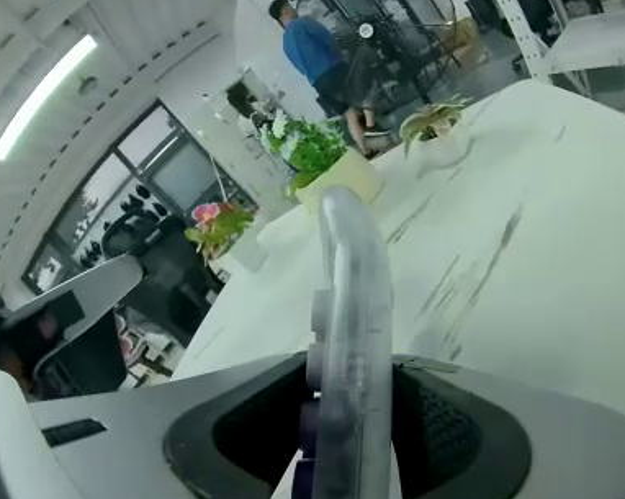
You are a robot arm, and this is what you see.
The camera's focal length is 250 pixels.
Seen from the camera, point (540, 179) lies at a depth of 0.148m.
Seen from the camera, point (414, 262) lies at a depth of 0.201m.
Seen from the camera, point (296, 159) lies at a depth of 0.316m.
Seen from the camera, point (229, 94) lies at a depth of 2.682m.
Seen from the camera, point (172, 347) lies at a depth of 3.219m.
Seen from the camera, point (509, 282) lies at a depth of 0.126m.
